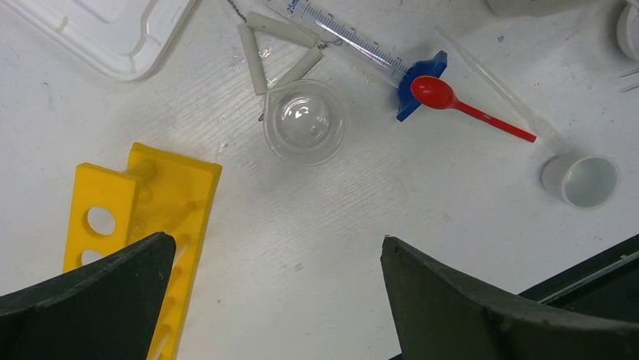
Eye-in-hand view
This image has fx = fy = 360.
If the blue cap located at (431, 67) is towed to the right on screen, is it being pulled toward the white lid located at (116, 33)? No
Numbering the items starting from the image's left edge, which gets number 1, the white lid or the blue cap located at (431, 67)? The white lid
